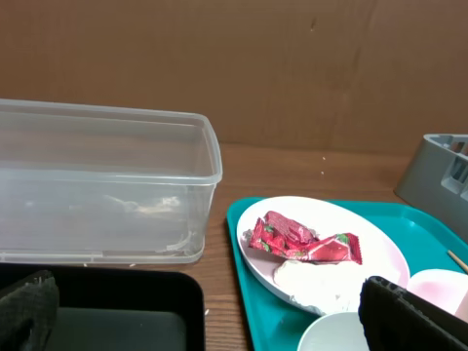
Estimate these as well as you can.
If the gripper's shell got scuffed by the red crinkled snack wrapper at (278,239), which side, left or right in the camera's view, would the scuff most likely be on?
right
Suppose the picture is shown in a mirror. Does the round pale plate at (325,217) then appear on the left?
yes
